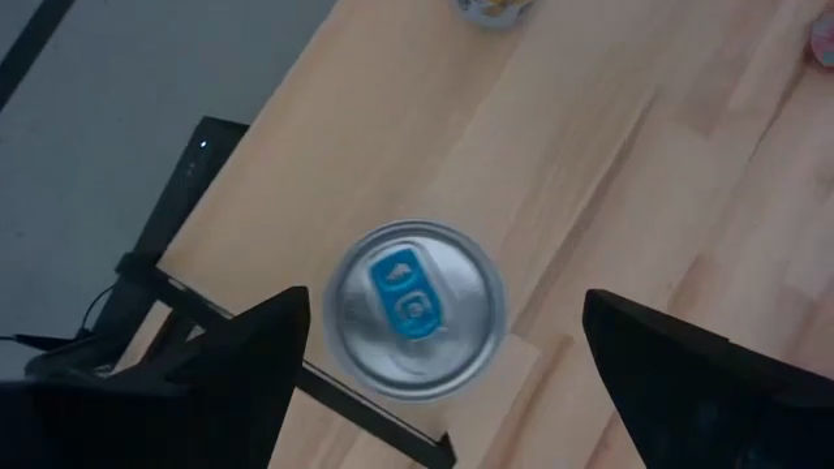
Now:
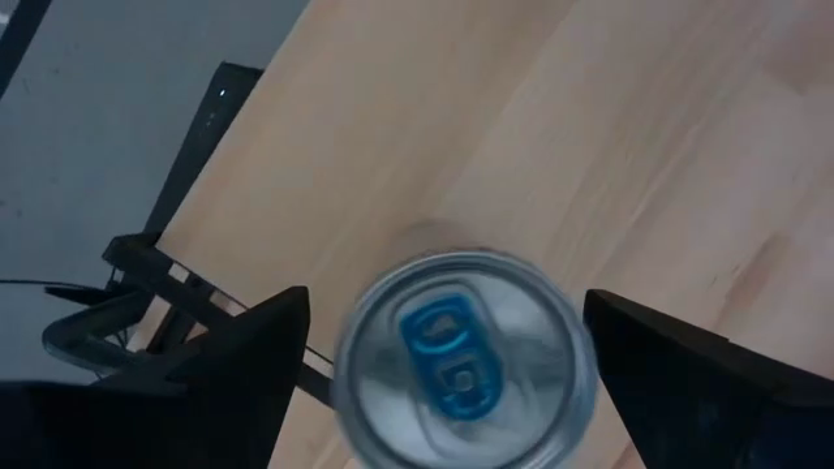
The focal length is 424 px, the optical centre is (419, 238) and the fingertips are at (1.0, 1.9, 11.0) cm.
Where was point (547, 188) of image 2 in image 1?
[490, 207]
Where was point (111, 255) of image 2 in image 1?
[122, 267]
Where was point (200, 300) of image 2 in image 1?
[199, 306]
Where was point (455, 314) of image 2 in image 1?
[408, 263]
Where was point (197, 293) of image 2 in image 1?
[192, 303]
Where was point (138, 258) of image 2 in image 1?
[143, 270]
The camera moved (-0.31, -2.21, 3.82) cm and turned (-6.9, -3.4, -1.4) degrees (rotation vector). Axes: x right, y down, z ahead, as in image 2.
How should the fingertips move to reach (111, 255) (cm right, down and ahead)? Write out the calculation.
In image 1: (122, 267)
Lens distortion: small
Without the rotation = (122, 267) rotated by (6.9, 3.4, 1.4) degrees = (158, 209)
Disparity in x = 158 - 111 = 47 px
Pixels from centre = 158 - 419 = -261 px
Depth = (focal length * move right - pixels from centre * move ahead) / disparity = (424 * (-0.31) - (-261) * 3.82) / 47 = (-131.44 - (-997.02)) / 47 = 865.58 / 47 = 18.4 cm
Right of the camera: about -13.6 cm
Down from the camera: about 0.7 cm
From the fingertips = (right, down, depth) - fingertips = (-13.6, 0.7, 18.4) - (1.0, 1.9, 11.0) = (-14.6, -1.2, 7.4) cm
Is that point where the fingertips would close? no
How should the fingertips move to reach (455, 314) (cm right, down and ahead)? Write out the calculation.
In image 1: (408, 263)
Lens distortion: small
Without the rotation = (408, 263) rotated by (6.9, 3.4, 1.4) degrees = (433, 212)
Disparity in y = 212 - 314 = -102 px
Pixels from centre = 212 - 238 = -26 px
Depth = (focal length * move down - pixels from centre * move ahead) / disparity = (424 * (-2.21) - (-26) * 3.82) / (-102) = (-937.04 - (-99.32)) / (-102) = -837.72 / (-102) = 8.2 cm
Right of the camera = (x - centre x) * depth / focal length = (455 - 419) * 8.2 / 424 = 0.7 cm
Down from the camera = (y - centre y) * depth / focal length = (314 - 238) * 8.2 / 424 = 1.5 cm
From the fingertips = (right, down, depth) - fingertips = (0.7, 1.5, 8.2) - (1.0, 1.9, 11.0) = (-0.3, -0.4, -2.8) cm
Is that point where the fingertips would close? maybe
